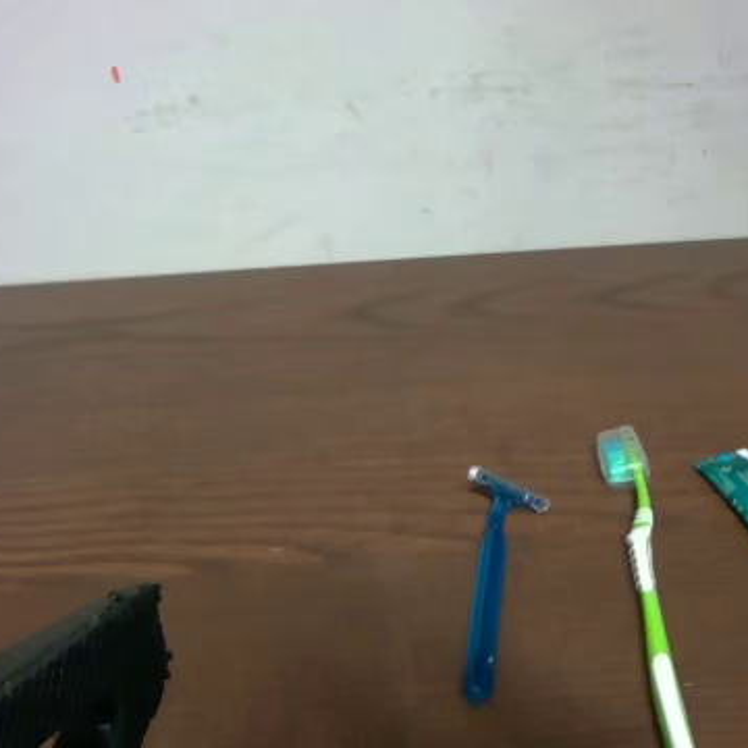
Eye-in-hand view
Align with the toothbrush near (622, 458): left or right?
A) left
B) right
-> B
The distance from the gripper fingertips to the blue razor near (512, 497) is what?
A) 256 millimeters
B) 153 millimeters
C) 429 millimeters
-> A
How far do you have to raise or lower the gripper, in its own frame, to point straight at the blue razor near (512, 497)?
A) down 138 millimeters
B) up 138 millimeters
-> A
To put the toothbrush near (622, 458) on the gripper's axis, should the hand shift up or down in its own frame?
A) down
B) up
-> A
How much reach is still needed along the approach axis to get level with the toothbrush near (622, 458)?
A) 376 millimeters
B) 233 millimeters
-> B
